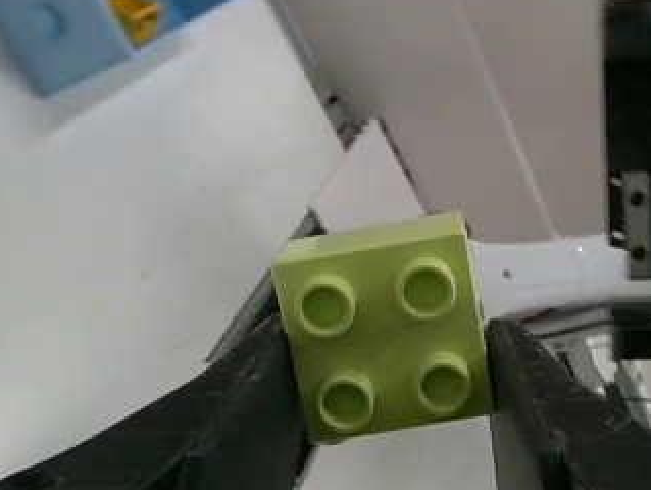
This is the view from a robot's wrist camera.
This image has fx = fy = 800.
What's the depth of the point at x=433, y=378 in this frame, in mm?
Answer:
131 millimetres
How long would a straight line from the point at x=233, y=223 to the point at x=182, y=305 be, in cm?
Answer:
9.1 centimetres
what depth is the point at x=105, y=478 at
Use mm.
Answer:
78 millimetres
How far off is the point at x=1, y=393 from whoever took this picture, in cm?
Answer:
42.4 centimetres
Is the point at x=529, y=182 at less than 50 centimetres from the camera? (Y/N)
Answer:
N
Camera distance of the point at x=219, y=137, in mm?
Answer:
629 millimetres
